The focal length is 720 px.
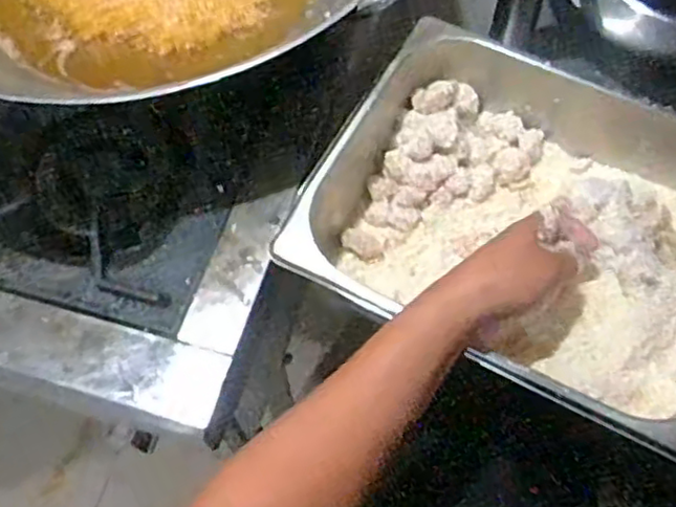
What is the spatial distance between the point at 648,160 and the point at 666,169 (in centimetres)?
1.6

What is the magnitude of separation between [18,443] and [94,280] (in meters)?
0.85

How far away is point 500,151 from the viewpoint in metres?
0.62

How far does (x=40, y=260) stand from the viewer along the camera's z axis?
0.65 meters

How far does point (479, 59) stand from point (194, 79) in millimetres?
265

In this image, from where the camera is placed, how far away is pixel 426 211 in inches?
23.88

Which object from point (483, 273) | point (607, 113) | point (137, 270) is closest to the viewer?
point (483, 273)

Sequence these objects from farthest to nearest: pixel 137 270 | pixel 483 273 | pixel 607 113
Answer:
1. pixel 137 270
2. pixel 607 113
3. pixel 483 273

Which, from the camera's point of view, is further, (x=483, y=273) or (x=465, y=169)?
(x=465, y=169)

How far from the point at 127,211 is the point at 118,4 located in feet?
0.70

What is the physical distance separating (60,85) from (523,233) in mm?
458

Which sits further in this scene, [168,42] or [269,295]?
[168,42]

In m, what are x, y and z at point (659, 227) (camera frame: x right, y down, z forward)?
(0.251, -0.020, 0.550)

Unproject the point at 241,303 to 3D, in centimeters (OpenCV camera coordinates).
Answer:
(-8.3, 4.2, 62.7)

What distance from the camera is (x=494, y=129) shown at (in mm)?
639

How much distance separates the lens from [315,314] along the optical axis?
0.63 meters

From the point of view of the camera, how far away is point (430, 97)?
2.001 feet

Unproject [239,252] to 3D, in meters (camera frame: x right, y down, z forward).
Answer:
(-0.088, -0.001, 0.645)

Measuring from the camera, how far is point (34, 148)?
68.7cm

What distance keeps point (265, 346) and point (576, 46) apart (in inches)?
17.20

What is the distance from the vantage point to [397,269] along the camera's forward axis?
59.1 cm

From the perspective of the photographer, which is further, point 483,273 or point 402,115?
point 402,115

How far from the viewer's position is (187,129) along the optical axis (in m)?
0.68
